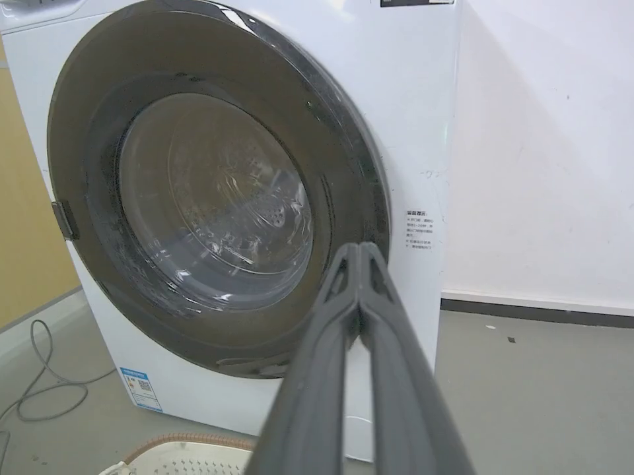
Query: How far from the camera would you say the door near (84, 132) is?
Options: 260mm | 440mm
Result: 440mm
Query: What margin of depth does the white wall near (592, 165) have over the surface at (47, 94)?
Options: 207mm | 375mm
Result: 207mm
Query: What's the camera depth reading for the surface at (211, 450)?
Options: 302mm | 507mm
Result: 507mm
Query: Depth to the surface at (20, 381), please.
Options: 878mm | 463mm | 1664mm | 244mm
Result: 878mm
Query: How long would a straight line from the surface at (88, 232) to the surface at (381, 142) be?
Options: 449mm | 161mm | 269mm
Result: 449mm
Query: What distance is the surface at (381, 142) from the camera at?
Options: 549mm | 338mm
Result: 338mm
